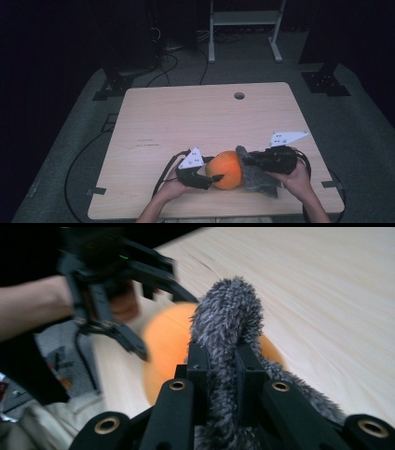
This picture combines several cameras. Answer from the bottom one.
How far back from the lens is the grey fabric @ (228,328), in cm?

8.8 centimeters.

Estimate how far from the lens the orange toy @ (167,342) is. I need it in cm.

15.5 centimeters.

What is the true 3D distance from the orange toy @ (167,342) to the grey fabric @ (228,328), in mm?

76 millimeters.

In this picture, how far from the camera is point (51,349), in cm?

143.8 centimeters.

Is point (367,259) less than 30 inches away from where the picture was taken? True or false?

True.

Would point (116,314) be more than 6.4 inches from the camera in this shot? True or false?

True.

